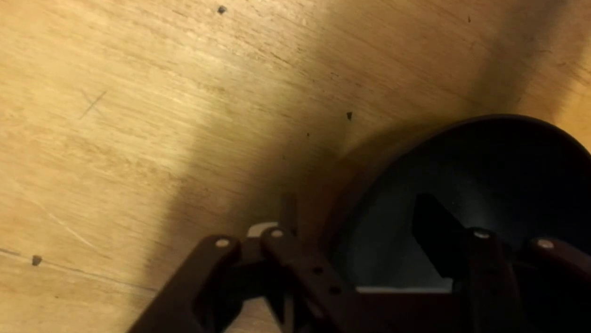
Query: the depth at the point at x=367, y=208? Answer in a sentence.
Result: Measured from the camera, the point at x=367, y=208 is 8.3 in away.
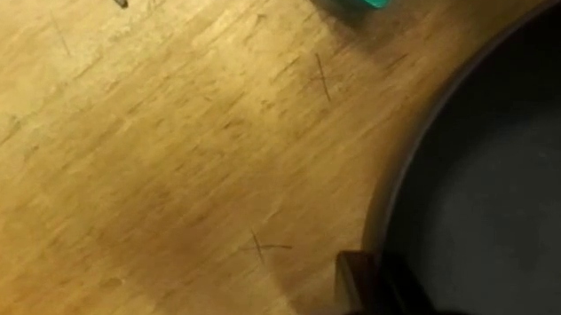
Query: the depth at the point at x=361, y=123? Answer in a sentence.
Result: Measured from the camera, the point at x=361, y=123 is 9.4 in away.
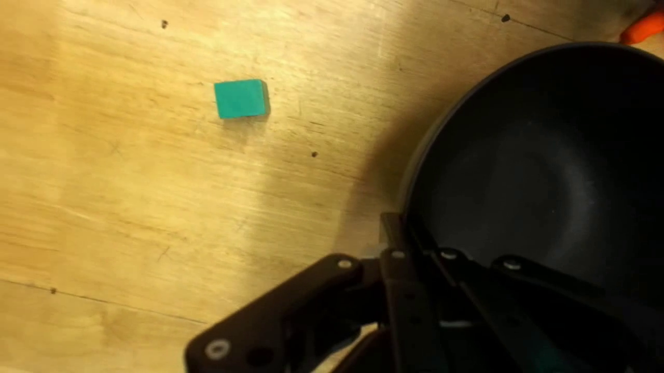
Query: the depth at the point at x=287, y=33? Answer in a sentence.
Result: Measured from the camera, the point at x=287, y=33 is 11.1 in away.
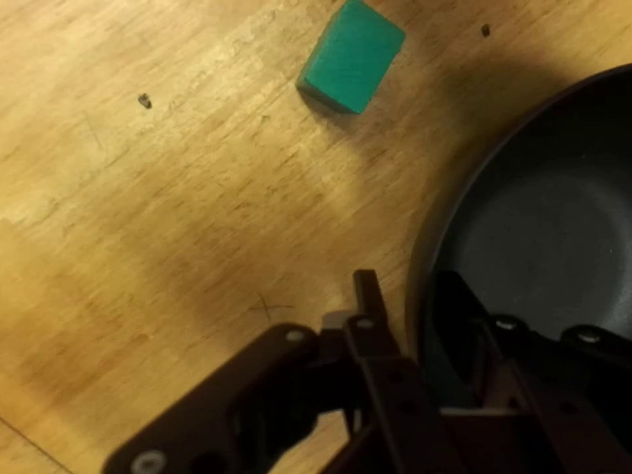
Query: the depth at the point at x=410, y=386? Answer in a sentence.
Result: Measured from the camera, the point at x=410, y=386 is 3.7 in away.
